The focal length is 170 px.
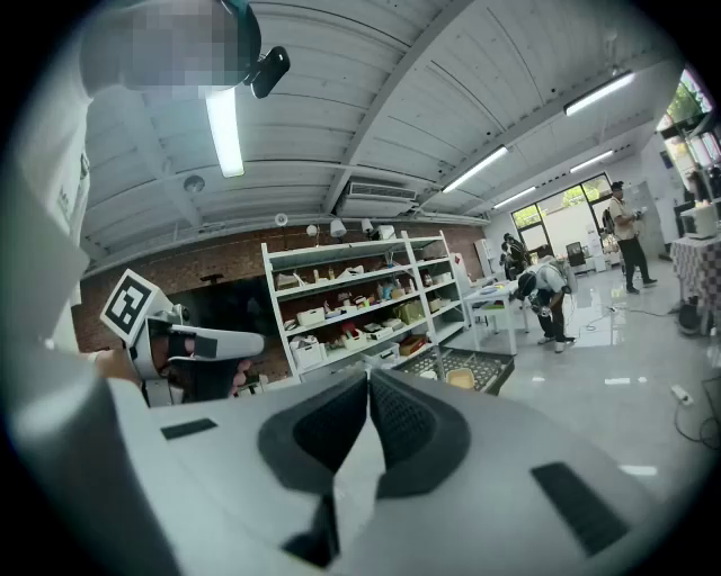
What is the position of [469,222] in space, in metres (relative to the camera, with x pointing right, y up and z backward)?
(3.169, 1.979, -4.615)

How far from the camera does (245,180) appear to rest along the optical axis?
65.55 inches

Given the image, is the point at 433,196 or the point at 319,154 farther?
the point at 433,196

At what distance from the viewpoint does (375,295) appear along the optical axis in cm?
286.8

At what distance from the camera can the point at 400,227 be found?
352.5 cm

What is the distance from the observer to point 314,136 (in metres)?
1.44

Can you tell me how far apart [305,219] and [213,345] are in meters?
2.67

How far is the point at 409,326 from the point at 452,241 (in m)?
3.26

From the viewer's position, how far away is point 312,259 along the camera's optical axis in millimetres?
2236

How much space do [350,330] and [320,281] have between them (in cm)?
72.7

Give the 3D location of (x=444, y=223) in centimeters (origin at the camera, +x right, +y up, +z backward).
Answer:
(217.6, 175.9, -435.9)

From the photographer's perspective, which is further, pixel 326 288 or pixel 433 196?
pixel 433 196

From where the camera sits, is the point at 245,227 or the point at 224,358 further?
the point at 245,227

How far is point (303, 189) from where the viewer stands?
2247 mm

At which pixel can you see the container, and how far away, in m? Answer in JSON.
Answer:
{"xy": [462, 380], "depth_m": 0.688}

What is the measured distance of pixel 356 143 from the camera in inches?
60.39

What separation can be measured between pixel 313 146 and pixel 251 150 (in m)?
0.68

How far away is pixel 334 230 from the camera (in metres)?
2.13
